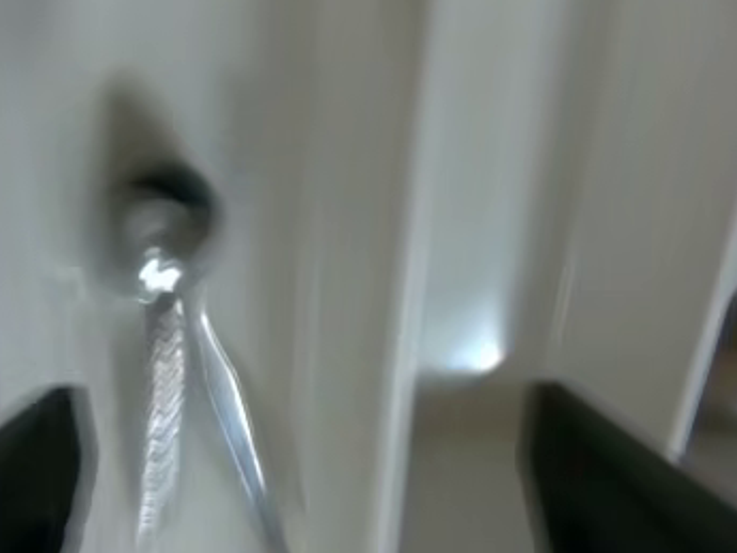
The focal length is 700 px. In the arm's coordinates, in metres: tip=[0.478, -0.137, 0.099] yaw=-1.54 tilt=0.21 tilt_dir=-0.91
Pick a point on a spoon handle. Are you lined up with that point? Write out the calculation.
Spoon handle: at (165, 321)
Spot straight below the gripper: (243, 172)
Gap right in the image ≈ -0.023 m
Gap up in the image ≈ -0.046 m
Image right, in the arm's axes = (cos(yaw), sin(yaw)) = (cos(-1.54), sin(-1.54)) = (0.031, -1.000)
Image up, in the arm's axes = (-sin(yaw), cos(yaw)) = (1.000, 0.031)
Move = gap right · image right + gap up · image up = -0.023 · (0.031, -1.000) + (-0.046) · (1.000, 0.031) = (-0.047, 0.022) m
New position = tip + move = (0.478, -0.137) + (-0.047, 0.022) = (0.431, -0.115) m
Length of the move = √((-0.047)² + 0.022²) = 0.052 m
Lined up (within 0.02 m)? 0.052 ≥ 0.02, so no
